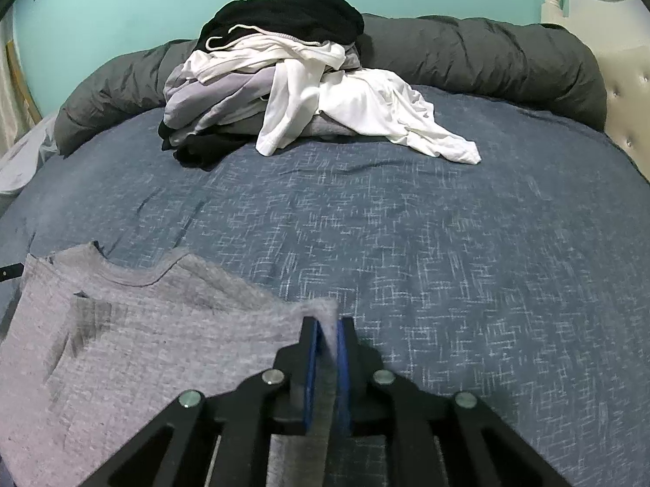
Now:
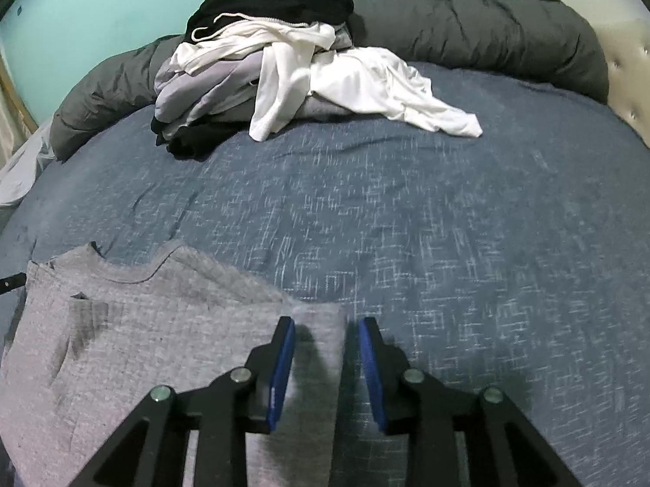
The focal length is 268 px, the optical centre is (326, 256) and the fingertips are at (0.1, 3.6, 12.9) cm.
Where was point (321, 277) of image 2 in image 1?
[324, 292]
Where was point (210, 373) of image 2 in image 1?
[214, 375]
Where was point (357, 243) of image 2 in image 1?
[359, 262]
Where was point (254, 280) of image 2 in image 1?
[260, 292]
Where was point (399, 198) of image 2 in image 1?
[399, 221]
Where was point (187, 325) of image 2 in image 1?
[192, 330]
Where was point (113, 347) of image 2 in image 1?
[115, 348]
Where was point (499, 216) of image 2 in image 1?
[492, 241]
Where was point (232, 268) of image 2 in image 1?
[239, 279]
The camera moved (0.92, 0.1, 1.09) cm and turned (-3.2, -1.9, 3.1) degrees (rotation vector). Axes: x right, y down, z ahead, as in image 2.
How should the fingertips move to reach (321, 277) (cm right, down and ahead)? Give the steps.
Same point in image 1: (324, 292)
Lens distortion: too large to triangulate
Depth by eye ≈ 18.2 cm
Right of the camera = (x − centre x) × depth ÷ focal length = (321 − 326) × 18.2 ÷ 268 = -0.3 cm
Down from the camera = (y − centre y) × depth ÷ focal length = (277 − 256) × 18.2 ÷ 268 = 1.4 cm
From the fingertips = (right, down, depth) − fingertips = (-0.3, 1.4, 18.2) − (0.1, 3.6, 12.9) = (-0.4, -2.2, 5.3) cm
Between the fingers? no
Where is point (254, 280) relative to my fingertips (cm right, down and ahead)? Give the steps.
Same point in image 1: (260, 292)
Lens distortion: too large to triangulate
Depth by eye ≈ 16.7 cm
Right of the camera ≈ -4.6 cm
Down from the camera ≈ 1.6 cm
From the fingertips = (right, down, depth) − fingertips = (-4.6, 1.6, 16.7) − (0.1, 3.6, 12.9) = (-4.7, -2.0, 3.8) cm
Between the fingers? no
